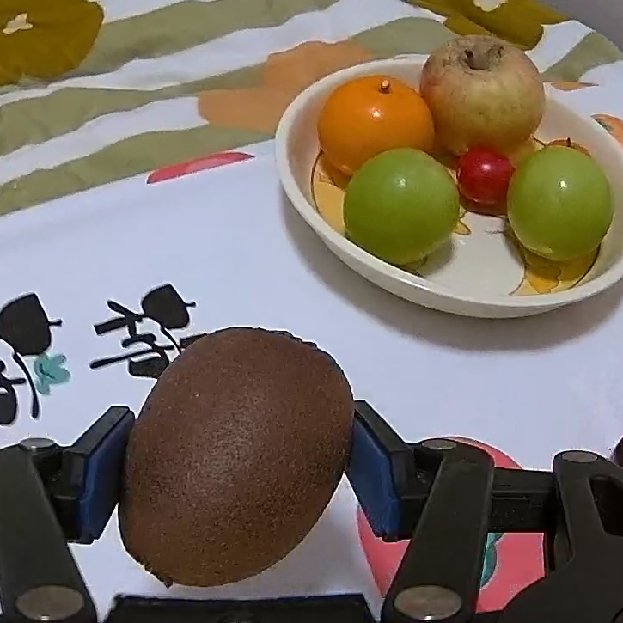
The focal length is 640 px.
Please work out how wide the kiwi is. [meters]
0.044 metres
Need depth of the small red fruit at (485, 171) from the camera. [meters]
0.306 metres
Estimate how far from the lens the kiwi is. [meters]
0.120 metres
